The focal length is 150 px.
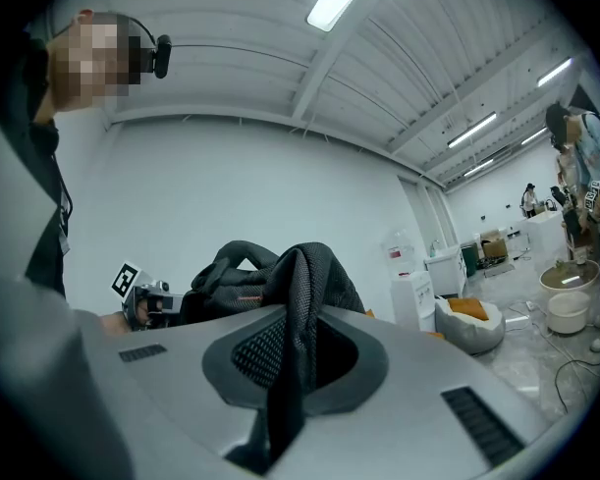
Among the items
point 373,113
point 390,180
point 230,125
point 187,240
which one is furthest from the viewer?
point 390,180

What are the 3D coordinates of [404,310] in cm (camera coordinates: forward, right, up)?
(124.0, 103.8, -72.2)

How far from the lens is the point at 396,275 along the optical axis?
1.352 metres

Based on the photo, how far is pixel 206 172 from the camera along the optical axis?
999 mm

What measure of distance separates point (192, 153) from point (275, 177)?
0.758 meters

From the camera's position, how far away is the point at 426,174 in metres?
3.038

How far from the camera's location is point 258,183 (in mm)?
1162

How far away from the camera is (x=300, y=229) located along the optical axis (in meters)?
1.205

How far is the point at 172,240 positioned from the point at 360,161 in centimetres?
238.2

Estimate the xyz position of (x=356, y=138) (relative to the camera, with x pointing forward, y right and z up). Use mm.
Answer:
(1717, 788, 1390)

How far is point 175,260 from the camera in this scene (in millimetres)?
769

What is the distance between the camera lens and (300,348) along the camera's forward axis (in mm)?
86

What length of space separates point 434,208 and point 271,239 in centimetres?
451.1

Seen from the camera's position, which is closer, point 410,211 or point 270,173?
point 270,173

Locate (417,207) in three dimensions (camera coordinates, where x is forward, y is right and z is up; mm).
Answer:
(2781, 2661, 704)

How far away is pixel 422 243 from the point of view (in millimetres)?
2088

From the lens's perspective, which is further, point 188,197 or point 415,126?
point 415,126

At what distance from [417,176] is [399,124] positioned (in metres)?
2.047

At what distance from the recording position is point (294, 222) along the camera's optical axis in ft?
3.924

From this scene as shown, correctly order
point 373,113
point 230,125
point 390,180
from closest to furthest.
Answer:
point 230,125
point 373,113
point 390,180

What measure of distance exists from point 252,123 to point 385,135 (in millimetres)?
2065

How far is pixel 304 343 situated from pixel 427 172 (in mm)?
4745

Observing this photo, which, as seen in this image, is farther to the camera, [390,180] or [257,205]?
[390,180]
